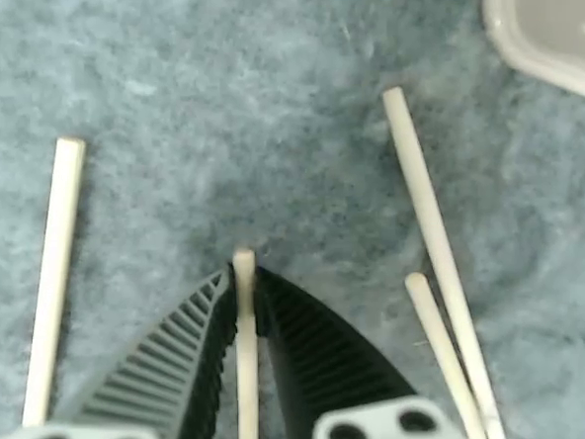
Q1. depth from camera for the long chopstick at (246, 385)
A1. ~0.126 m.

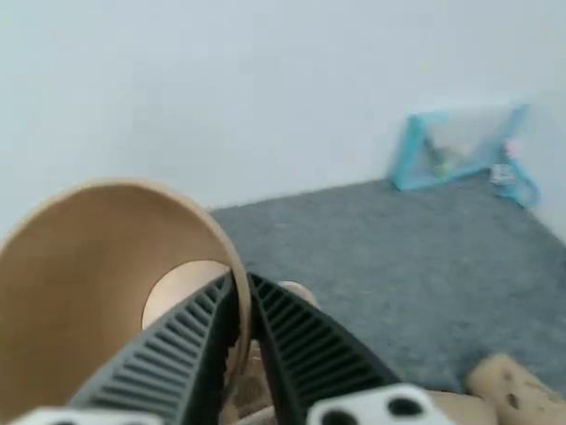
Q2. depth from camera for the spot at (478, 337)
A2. ~0.509 m.

